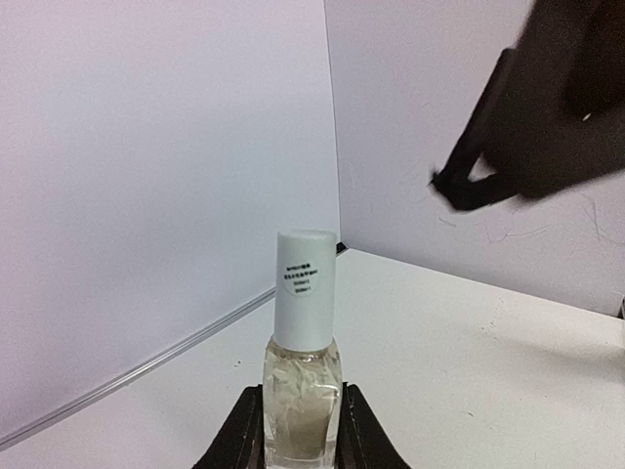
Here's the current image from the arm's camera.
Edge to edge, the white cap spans 1.4 cm.
